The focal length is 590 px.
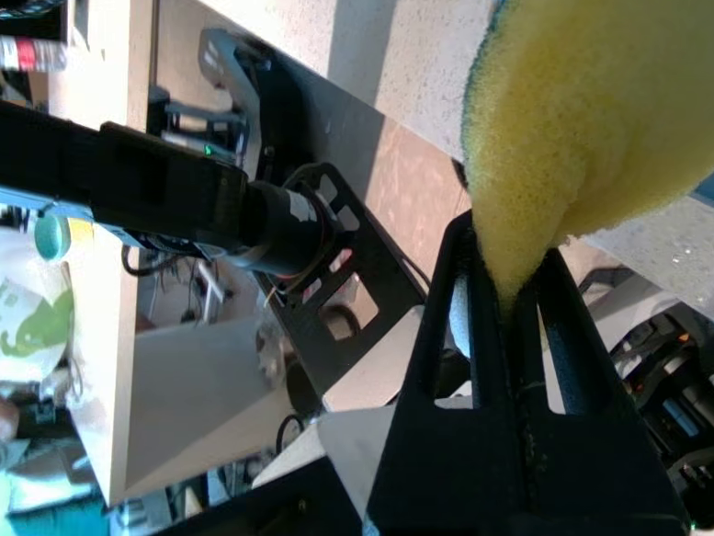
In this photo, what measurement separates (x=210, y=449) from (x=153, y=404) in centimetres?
22.5

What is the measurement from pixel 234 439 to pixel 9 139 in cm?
165.5

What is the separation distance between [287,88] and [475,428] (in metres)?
2.189

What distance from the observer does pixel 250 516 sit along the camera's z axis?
11.25 inches

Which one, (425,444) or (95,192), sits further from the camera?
(95,192)

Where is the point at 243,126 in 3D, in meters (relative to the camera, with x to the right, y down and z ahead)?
(-0.387, -0.494, 2.135)

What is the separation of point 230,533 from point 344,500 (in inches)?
2.04

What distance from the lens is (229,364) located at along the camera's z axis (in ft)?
7.104

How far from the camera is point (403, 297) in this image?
559 millimetres

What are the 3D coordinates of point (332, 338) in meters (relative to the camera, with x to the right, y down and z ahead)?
(-0.023, 0.071, 0.610)

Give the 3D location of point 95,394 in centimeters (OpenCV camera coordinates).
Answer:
(-64.4, 31.5, 159.2)

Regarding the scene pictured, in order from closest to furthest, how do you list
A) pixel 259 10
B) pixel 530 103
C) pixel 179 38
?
pixel 530 103 → pixel 259 10 → pixel 179 38

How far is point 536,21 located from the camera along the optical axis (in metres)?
0.096

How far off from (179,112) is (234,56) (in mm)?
277

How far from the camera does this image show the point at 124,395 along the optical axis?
148.6cm

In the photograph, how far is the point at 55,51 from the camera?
4.509 ft

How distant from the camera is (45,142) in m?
0.429

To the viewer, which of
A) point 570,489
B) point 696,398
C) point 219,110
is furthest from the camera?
point 219,110

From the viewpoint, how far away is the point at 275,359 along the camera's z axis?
6.945 ft

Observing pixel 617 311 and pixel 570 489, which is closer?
pixel 570 489

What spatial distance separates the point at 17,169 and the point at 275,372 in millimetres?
1725

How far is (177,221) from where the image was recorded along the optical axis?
0.488m

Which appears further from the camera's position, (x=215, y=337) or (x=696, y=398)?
(x=215, y=337)
